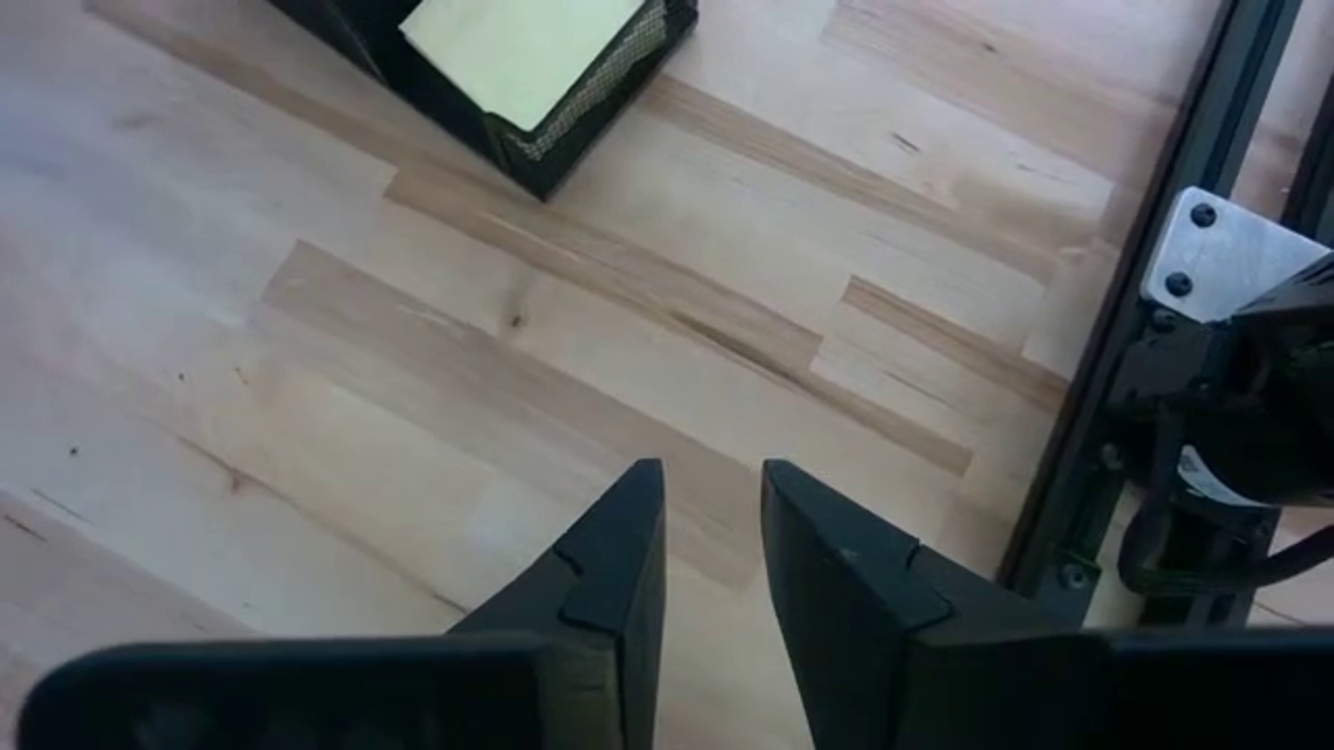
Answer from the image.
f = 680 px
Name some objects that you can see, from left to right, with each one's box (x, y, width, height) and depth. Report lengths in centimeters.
- black mesh tray: [271, 0, 427, 200]; 25.3 cm
- yellow sticky note pad: [400, 0, 242, 131]; 23.6 cm
- black metal rail: [998, 0, 303, 621]; 24.2 cm

